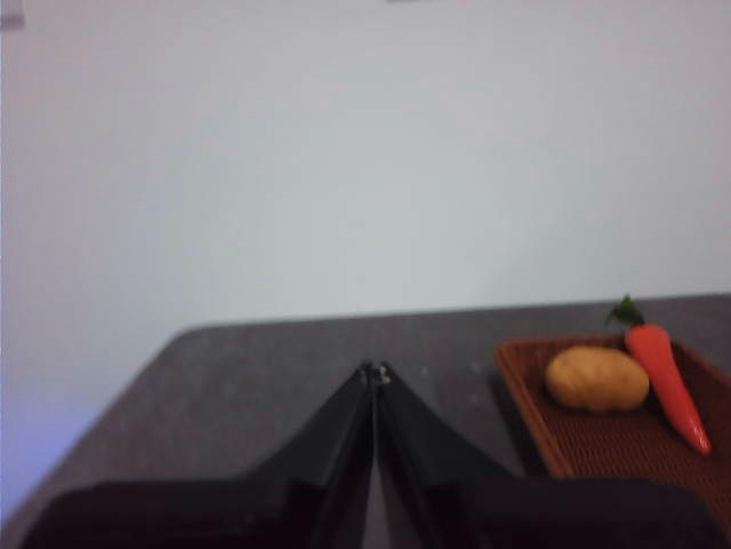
what depth is point [642, 225] at
In m, please. A rough figure will do. Answer in JSON.
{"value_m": 0.79}
Please estimate how far the wicker basket at [571, 447] lies from point [143, 265]. In m, please. A rough figure will do. Answer in JSON.
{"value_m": 0.62}
What's the camera-distance offset of point [143, 265] beyond point [181, 455] in m? A rough figure will do. Answer in JSON.
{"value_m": 0.27}
Let me know whether the wicker basket at [571, 447] is farther from the camera than 0.6 m. Answer in JSON.
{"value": false}
distance camera point [492, 135]
In m, please. A rough figure will do. Answer in JSON.
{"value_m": 0.73}
how far apart point [345, 426] and point [642, 225]
In m, please. A rough figure will do. Answer in JSON.
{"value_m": 0.81}
